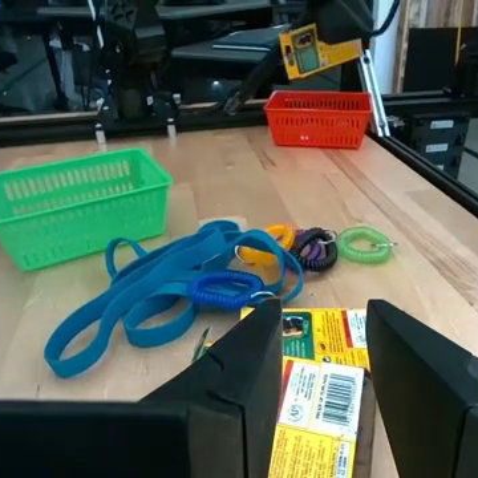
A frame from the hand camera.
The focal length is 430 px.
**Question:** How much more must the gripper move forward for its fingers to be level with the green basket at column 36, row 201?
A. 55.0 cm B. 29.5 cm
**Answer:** B

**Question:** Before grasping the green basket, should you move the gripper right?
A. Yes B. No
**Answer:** B

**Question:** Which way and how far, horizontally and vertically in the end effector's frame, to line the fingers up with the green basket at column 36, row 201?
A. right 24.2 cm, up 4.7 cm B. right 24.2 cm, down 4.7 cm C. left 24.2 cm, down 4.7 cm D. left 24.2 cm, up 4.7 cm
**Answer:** C

